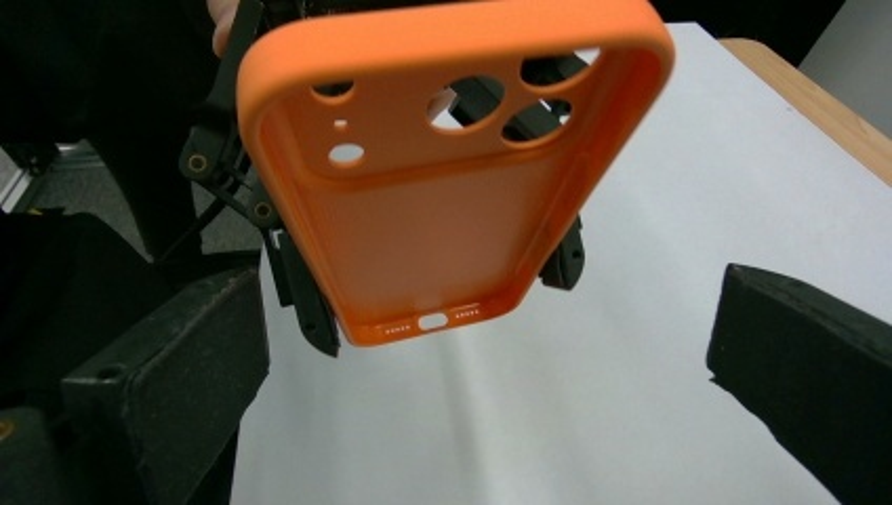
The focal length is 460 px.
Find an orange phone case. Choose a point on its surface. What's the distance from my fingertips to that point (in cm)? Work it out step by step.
Where the fingertips would meet: pixel (481, 278), depth ≈ 11.2 cm
Orange phone case: pixel (428, 207), depth ≈ 12.0 cm
Ahead = object depth - fingertip depth = 12.0 - 11.2 = 0.8 cm
Right of the fingertips ≈ -1.3 cm
Down from the fingertips ≈ -1.8 cm
Straight-line distance = sqrt(ahead^2 + right^2 + down^2) = sqrt(0.8^2 + (-1.3)^2 + (-1.8)^2) = 2.4 cm
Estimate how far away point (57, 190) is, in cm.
130.2
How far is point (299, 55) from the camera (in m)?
0.07
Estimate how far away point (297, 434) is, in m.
0.23
